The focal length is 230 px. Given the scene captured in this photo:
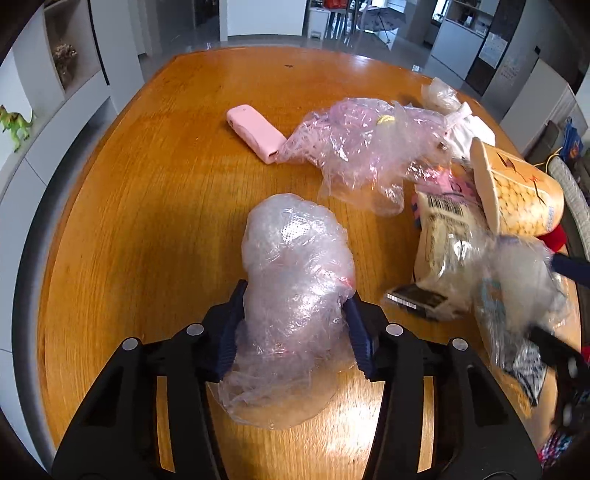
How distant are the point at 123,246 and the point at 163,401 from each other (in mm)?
105

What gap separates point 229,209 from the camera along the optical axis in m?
0.148

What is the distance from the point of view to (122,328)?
0.102 meters

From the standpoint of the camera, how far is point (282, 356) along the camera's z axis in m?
0.080

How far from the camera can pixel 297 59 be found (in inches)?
11.34

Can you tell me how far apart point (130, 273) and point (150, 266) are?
16mm

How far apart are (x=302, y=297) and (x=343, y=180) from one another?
92 mm

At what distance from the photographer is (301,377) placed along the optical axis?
8.1 cm

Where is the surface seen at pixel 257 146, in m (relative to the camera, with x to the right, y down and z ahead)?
(-0.030, -0.069, 0.163)

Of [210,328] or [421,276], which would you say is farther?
[421,276]

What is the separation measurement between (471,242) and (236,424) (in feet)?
0.550

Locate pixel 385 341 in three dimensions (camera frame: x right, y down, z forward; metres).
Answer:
(0.032, 0.038, 0.072)

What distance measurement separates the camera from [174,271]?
0.124 metres

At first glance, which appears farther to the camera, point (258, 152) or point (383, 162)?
point (258, 152)

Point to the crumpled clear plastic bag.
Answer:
(295, 280)

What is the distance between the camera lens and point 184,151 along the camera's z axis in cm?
17.1

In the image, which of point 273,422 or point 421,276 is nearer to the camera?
point 273,422

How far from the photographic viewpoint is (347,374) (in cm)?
10.9
